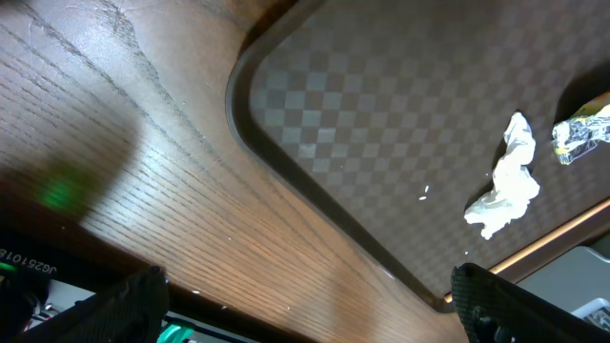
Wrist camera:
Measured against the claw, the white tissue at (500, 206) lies right.
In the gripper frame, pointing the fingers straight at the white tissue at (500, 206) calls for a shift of 18.2 centimeters right and 8.3 centimeters down.
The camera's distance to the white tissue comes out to 28.8 centimeters.
